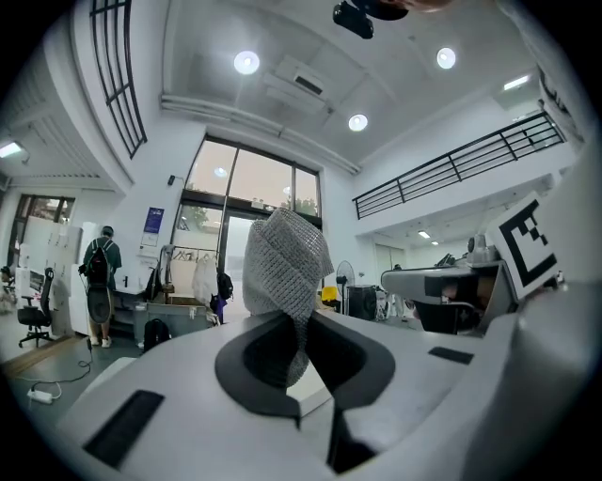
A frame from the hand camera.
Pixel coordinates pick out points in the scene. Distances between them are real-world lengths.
the spot at (x=285, y=151) ↔ the spot at (x=372, y=310) distance = 15 feet
deeper of the spot at (x=285, y=151) and the spot at (x=228, y=291) = the spot at (x=285, y=151)
the spot at (x=372, y=310) camera depth = 10 feet
depth at the spot at (x=320, y=178) = 14 feet
d_depth(the spot at (x=374, y=252), the spot at (x=194, y=226)) = 8 feet
distance from camera to the spot at (x=373, y=159) = 13 feet
